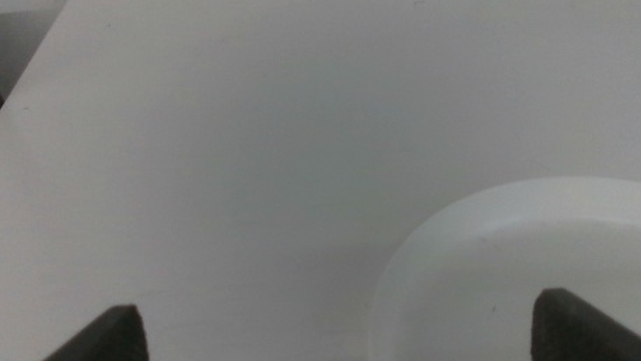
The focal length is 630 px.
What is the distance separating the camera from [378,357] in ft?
0.81

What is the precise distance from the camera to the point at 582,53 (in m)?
0.42

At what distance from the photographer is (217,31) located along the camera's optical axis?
18.97 inches

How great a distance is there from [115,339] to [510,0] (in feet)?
1.50

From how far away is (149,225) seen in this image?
1.061 ft

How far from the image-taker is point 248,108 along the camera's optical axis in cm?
39.9

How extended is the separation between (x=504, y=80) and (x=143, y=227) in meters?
0.24

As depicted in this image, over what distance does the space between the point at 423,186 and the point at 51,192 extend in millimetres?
202

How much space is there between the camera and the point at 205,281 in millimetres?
292

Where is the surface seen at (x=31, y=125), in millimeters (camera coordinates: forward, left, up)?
(401, 181, 35)

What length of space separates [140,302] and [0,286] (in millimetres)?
70

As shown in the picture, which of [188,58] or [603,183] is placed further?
[188,58]

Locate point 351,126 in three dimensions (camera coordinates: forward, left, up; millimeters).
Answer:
(378, -19, 32)

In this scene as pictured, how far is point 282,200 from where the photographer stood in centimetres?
33.1

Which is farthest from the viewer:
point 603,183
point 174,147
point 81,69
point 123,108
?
point 81,69

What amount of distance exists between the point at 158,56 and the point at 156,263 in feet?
0.67

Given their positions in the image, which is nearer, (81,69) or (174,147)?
(174,147)

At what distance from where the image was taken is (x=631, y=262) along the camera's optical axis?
28.0cm

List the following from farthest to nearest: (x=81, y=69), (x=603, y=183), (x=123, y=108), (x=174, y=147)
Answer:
(x=81, y=69)
(x=123, y=108)
(x=174, y=147)
(x=603, y=183)

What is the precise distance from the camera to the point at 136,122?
0.40 metres

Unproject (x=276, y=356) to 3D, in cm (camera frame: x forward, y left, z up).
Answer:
(25.8, 1.8, -7.1)

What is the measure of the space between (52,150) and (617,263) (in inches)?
12.27

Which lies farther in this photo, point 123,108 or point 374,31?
point 374,31
